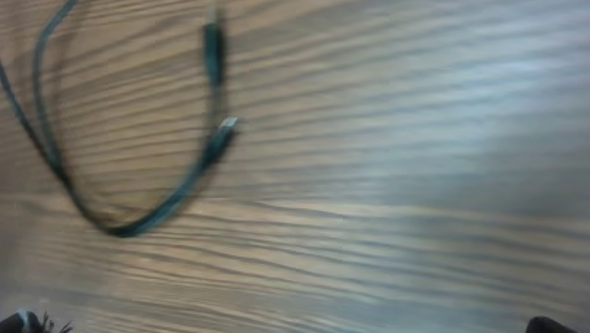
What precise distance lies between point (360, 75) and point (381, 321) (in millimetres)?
136

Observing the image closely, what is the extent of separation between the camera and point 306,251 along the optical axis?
280 mm

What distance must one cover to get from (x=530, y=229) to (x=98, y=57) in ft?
0.970

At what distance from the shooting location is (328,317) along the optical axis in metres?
0.276

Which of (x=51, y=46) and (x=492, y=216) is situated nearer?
(x=492, y=216)

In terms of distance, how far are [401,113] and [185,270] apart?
17.3 cm

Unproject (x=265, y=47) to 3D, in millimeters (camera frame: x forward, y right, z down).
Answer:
(284, -17, -71)

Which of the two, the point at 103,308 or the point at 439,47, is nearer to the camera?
the point at 439,47

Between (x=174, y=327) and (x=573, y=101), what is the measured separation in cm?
27.2

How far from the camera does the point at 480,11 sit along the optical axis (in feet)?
0.774

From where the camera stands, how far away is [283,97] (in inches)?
11.05

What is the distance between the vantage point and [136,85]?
32.4 cm

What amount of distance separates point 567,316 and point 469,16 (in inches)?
6.04

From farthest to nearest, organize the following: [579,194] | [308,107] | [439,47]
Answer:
[308,107] > [439,47] > [579,194]

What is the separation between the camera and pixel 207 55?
30.0 centimetres

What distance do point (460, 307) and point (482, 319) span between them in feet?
0.038

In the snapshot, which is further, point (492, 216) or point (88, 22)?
point (88, 22)

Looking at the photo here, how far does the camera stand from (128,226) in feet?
1.091

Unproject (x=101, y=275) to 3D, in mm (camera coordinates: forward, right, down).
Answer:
(344, -141, 79)

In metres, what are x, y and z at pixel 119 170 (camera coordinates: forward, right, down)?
(0.333, -0.124, 0.003)

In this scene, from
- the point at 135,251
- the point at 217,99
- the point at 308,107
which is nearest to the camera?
the point at 308,107

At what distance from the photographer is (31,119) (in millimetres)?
366

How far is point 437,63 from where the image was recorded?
24.6cm
